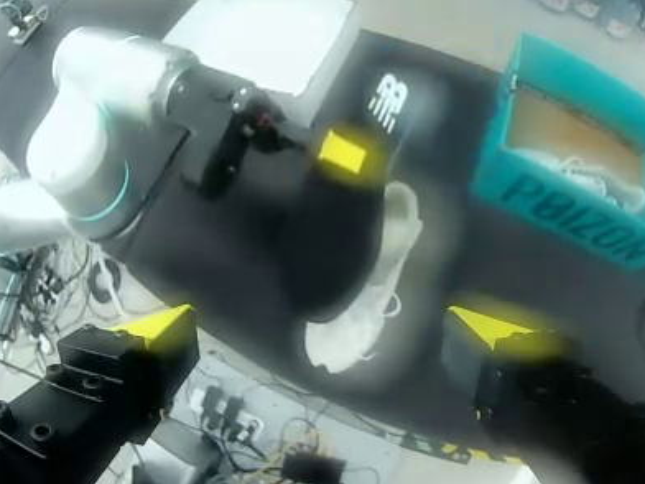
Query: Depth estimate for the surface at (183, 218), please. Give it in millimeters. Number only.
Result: 601
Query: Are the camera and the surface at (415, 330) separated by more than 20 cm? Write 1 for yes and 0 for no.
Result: 1
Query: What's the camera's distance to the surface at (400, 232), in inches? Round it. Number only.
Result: 19
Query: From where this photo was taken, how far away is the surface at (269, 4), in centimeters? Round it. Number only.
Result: 61
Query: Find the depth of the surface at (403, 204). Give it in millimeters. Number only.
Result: 467
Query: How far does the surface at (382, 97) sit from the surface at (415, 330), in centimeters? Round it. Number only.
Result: 36
